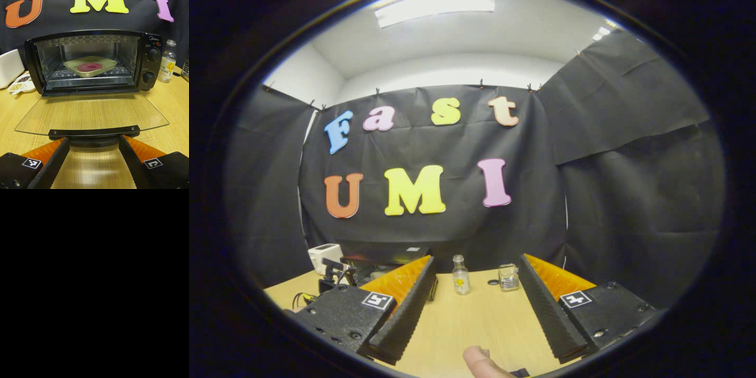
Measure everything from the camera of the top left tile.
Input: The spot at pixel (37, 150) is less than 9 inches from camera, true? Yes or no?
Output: Yes.
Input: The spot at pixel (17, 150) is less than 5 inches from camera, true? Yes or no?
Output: No.
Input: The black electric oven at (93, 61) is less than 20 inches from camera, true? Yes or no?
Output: Yes.
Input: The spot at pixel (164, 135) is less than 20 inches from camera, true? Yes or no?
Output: Yes.
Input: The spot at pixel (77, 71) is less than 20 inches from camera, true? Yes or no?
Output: Yes.
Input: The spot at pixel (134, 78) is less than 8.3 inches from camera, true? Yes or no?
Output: No.
